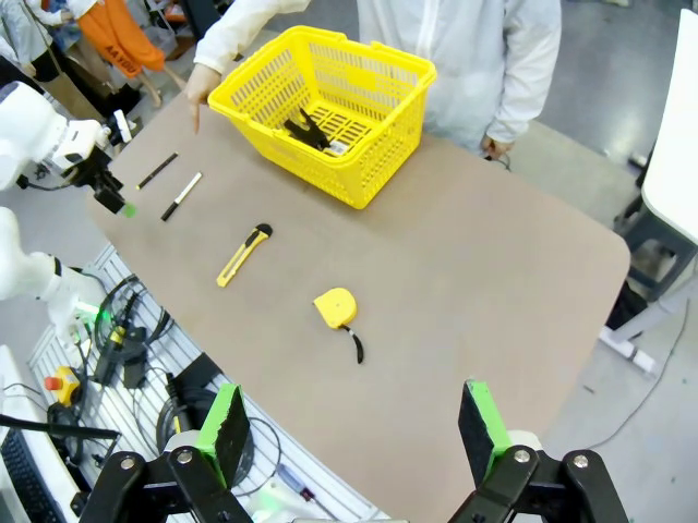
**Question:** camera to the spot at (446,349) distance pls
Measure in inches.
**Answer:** approx. 23.0 in

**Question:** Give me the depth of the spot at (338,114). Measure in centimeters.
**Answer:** approx. 81.5 cm

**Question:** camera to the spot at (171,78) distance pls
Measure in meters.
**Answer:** approx. 2.688 m

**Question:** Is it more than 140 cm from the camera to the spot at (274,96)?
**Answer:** no

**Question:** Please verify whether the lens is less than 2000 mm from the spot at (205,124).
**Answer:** yes

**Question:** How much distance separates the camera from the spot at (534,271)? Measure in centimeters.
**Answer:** approx. 60.2 cm

